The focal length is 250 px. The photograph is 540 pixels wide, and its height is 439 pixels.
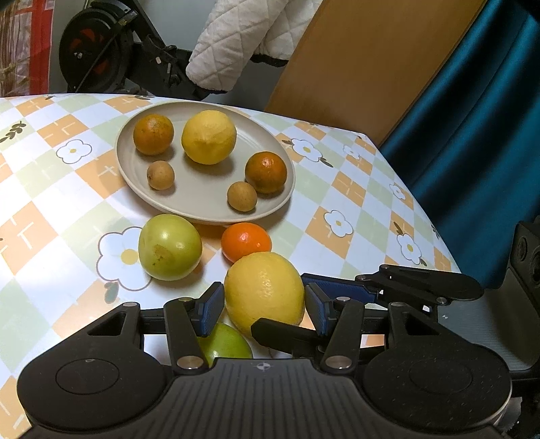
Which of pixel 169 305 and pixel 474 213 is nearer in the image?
pixel 169 305

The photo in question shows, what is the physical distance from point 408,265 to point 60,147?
46.8cm

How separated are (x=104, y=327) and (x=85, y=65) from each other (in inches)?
49.13

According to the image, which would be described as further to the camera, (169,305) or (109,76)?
(109,76)

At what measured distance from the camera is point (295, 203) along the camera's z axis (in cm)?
29.1

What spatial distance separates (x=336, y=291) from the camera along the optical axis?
0.554ft

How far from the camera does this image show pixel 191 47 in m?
0.941

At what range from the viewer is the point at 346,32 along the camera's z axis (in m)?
0.405

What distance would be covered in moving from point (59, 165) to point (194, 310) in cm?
22.0

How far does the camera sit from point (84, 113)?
245mm

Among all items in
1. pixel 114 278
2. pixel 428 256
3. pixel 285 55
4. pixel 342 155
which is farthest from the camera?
pixel 285 55

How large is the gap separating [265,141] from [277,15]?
49.5 centimetres

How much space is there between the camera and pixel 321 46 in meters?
0.444

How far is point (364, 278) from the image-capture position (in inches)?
6.63

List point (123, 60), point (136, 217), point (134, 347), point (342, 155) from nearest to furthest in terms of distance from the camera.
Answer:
1. point (134, 347)
2. point (136, 217)
3. point (342, 155)
4. point (123, 60)

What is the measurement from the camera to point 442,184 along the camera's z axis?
1.585 feet

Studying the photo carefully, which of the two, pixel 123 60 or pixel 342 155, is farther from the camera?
pixel 123 60

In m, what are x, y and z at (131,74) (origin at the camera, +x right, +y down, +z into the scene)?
(-0.578, -0.675, 0.840)

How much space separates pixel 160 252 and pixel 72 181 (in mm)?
138

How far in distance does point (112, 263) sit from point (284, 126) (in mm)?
347

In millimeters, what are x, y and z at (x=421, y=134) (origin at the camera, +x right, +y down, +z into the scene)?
(392, -234, 507)

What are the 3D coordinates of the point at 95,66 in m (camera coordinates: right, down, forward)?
(-0.745, -0.716, 0.751)

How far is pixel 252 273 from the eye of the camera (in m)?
0.158
